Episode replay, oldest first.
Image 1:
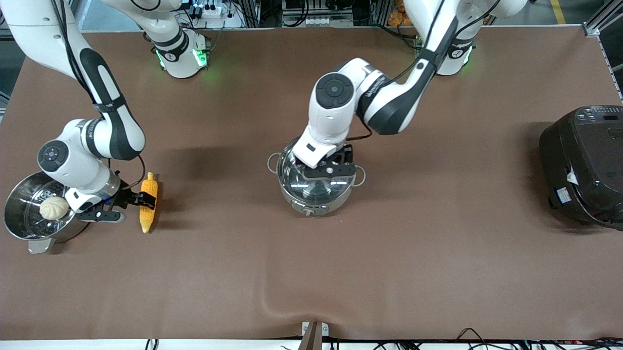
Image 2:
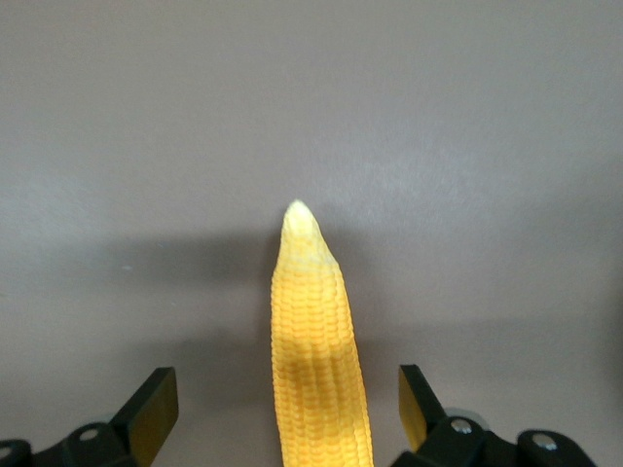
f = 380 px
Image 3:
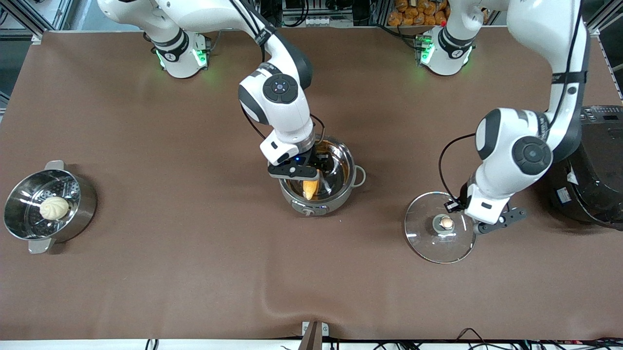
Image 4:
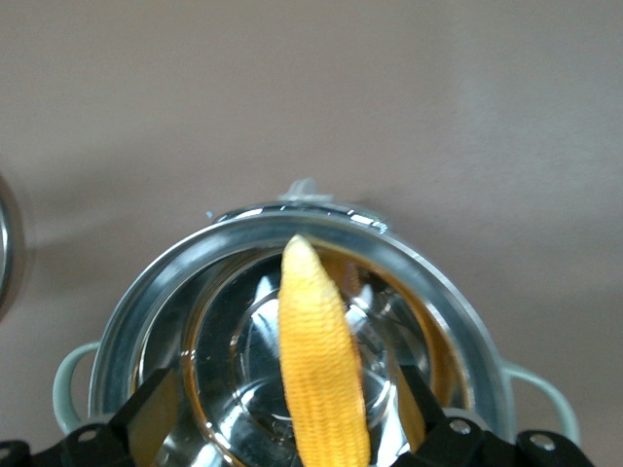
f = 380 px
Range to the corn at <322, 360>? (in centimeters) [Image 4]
21.0

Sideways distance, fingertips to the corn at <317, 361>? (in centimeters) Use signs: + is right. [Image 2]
1.2

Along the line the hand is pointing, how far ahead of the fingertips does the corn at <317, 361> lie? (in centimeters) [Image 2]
1.2

